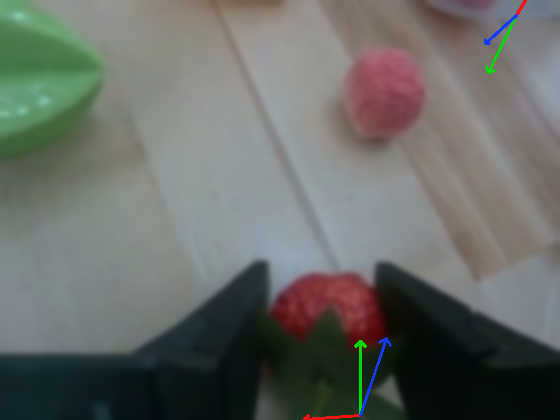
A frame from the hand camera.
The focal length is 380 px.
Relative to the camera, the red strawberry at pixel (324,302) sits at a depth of 3.4 in.
